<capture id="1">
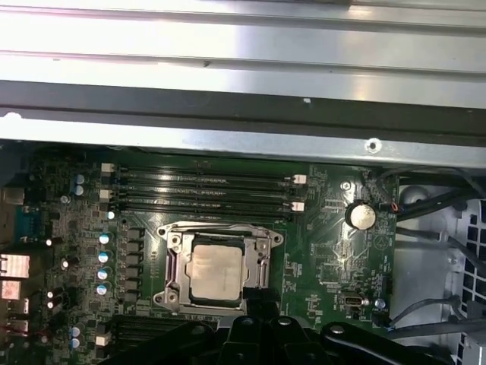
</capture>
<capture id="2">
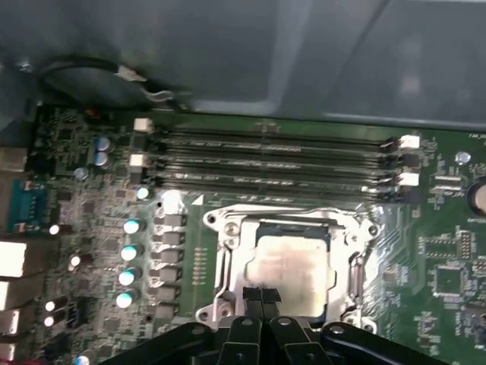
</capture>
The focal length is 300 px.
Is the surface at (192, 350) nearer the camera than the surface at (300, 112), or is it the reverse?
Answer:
The surface at (192, 350)
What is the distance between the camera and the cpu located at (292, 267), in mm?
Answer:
169 mm
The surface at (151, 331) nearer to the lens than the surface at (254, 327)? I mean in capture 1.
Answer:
No
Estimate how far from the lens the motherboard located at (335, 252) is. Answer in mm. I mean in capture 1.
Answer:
248 mm
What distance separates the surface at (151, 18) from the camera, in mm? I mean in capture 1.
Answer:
269 mm
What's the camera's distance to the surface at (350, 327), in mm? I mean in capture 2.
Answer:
111 mm
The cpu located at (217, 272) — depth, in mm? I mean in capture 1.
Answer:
241 mm
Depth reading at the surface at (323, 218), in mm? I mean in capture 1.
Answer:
247 mm
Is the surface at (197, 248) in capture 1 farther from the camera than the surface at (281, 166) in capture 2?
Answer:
Yes
